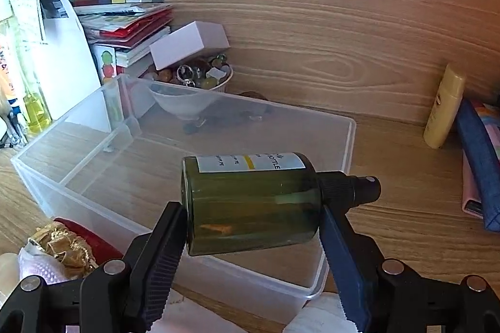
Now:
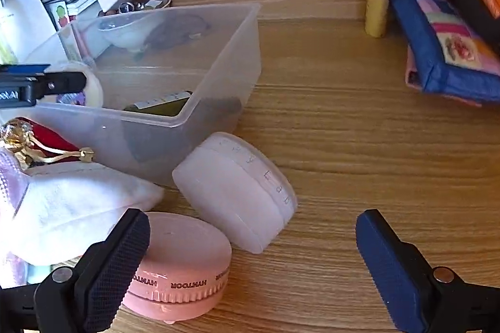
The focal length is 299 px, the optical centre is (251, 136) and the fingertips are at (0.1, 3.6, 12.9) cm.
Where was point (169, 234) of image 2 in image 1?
out of view
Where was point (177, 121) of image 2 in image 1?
[310, 293]
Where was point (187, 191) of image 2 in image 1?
out of view
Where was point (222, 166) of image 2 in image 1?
[346, 332]
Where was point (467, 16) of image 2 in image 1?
out of view
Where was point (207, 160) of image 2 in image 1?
[328, 325]
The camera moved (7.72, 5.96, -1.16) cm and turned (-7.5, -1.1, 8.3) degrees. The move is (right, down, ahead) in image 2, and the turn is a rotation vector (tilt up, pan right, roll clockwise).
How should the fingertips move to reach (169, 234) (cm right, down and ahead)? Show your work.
In image 1: out of view, so can't triangulate
Estimated depth ≈ 13.1 cm
Right of the camera ≈ -3.8 cm
Down from the camera ≈ 4.6 cm
Offset = (right, down, depth) - fingertips = (-3.8, 4.6, 13.1) - (0.1, 3.6, 12.9) = (-3.9, 1.0, 0.2) cm
Between the fingers? maybe
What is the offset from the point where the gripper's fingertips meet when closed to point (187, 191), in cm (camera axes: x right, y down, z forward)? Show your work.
In image 1: out of view, so can't triangulate
Estimated depth ≈ 14.8 cm
Right of the camera = (x - centre x) · depth / focal length = (187 - 251) · 14.8 / 299 = -3.2 cm
Down from the camera = (y - centre y) · depth / focal length = (191 - 136) · 14.8 / 299 = 2.7 cm
Offset = (right, down, depth) - fingertips = (-3.2, 2.7, 14.8) - (0.1, 3.6, 12.9) = (-3.3, -0.9, 1.9) cm
Between the fingers? no
